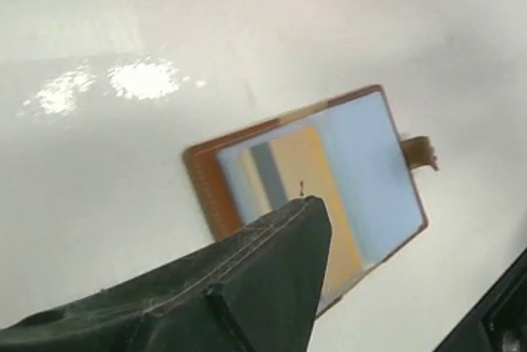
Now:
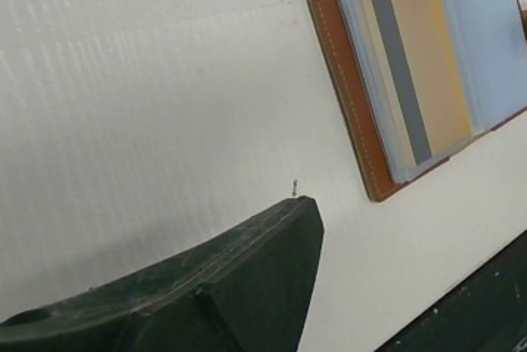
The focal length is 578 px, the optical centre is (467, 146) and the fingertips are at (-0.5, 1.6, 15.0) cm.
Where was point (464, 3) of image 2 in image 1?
[344, 142]
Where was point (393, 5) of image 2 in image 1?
[273, 153]
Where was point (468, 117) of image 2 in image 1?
[358, 253]
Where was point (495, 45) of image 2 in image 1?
[377, 178]
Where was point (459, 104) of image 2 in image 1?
[347, 241]
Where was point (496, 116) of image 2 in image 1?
[386, 247]
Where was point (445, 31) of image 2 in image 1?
[327, 172]
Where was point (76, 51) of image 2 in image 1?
out of view
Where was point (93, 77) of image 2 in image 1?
out of view
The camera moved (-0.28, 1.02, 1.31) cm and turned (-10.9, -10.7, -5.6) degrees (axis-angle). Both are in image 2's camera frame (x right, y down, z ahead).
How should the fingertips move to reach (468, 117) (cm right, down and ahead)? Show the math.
In image 1: (358, 253)
Lens distortion: small
Without the rotation = (358, 253) rotated by (10.9, 10.7, 5.6) degrees = (464, 135)
Disparity in y = 135 - 117 = 18 px
Pixels from centre = 135 - 146 = -11 px
Depth = (focal length · move down - pixels from centre · move ahead) / disparity = (578 · 1.02 - (-11) · 1.31) / 18 = (589.56 - (-14.41)) / 18 = 603.97 / 18 = 33.6 cm
Right of the camera = (x - centre x) · depth / focal length = (468 - 467) · 33.6 / 578 = 0.1 cm
Down from the camera = (y - centre y) · depth / focal length = (117 - 146) · 33.6 / 578 = -1.7 cm
Offset = (right, down, depth) - fingertips = (0.1, -1.7, 33.6) - (-0.5, 1.6, 15.0) = (0.6, -3.3, 18.6) cm
Between the fingers? no
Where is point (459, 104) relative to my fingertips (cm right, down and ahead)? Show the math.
In image 1: (347, 241)
Lens distortion: small
Without the rotation = (347, 241) rotated by (10.9, 10.7, 5.6) degrees = (454, 123)
Disparity in y = 123 - 104 = 19 px
Pixels from centre = 123 - 146 = -23 px
Depth = (focal length · move down - pixels from centre · move ahead) / disparity = (578 · 1.02 - (-23) · 1.31) / 19 = (589.56 - (-30.13)) / 19 = 619.69 / 19 = 32.6 cm
Right of the camera = (x - centre x) · depth / focal length = (459 - 467) · 32.6 / 578 = -0.5 cm
Down from the camera = (y - centre y) · depth / focal length = (104 - 146) · 32.6 / 578 = -2.4 cm
Offset = (right, down, depth) - fingertips = (-0.5, -2.4, 32.6) - (-0.5, 1.6, 15.0) = (0.0, -4.0, 17.6) cm
Between the fingers? no
